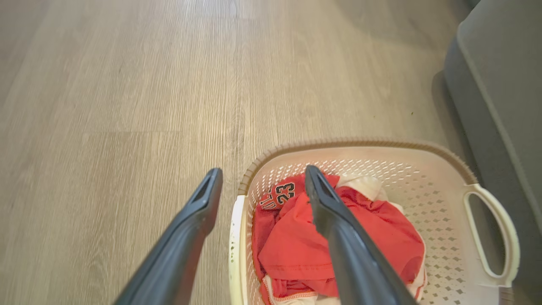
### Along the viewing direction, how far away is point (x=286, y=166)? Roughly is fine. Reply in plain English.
Measured from the camera, point (x=286, y=166) is 11 in away.

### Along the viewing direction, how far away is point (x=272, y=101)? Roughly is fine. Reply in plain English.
Measured from the camera, point (x=272, y=101) is 18 in away.

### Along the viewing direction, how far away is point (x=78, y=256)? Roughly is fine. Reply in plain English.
Measured from the camera, point (x=78, y=256) is 12 in away.

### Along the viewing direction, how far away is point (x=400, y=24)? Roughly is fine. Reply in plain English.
Measured from the camera, point (x=400, y=24) is 23 in away.

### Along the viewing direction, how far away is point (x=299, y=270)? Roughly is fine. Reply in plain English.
Measured from the camera, point (x=299, y=270) is 11 in away.

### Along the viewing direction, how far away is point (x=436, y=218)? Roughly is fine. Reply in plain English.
Measured from the camera, point (x=436, y=218) is 11 in away.

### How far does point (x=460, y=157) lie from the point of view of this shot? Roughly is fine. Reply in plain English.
The camera sees point (x=460, y=157) at a depth of 17 in.

